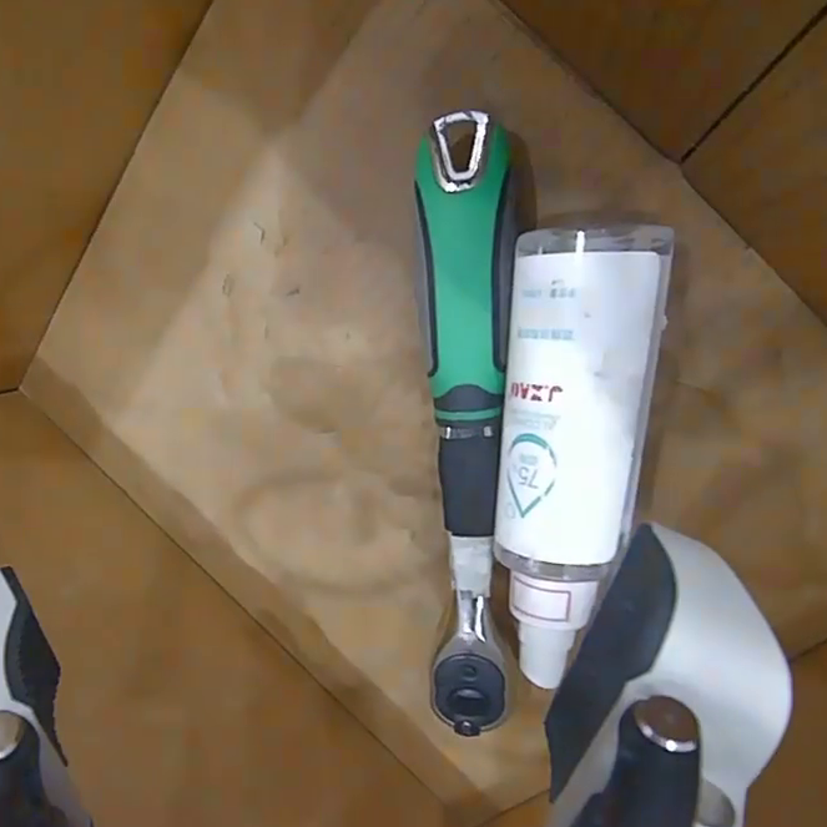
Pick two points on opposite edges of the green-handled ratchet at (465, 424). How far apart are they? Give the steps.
True size ≈ 20.5 cm
Endpoints: (465, 111), (465, 734)
Size in pixels = 734 - 111 = 623 px
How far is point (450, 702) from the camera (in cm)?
22.3
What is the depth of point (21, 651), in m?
0.095
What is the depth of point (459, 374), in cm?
18.8
